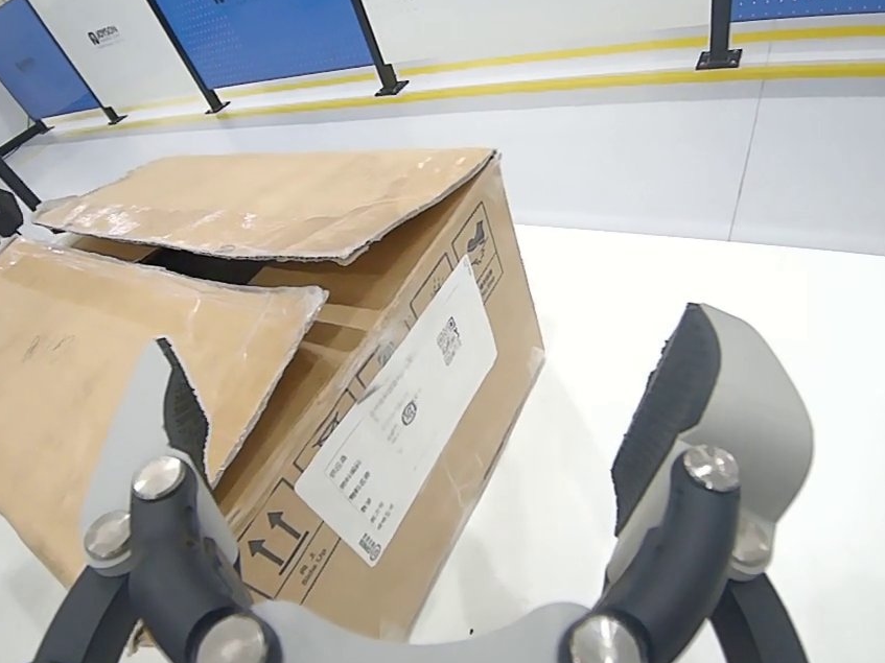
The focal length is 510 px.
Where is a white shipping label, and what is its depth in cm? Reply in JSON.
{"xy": [367, 473], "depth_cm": 20.3}
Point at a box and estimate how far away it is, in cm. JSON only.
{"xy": [399, 259], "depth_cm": 21.2}
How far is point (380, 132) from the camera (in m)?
2.164
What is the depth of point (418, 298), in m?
0.209
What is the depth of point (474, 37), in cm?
221.9
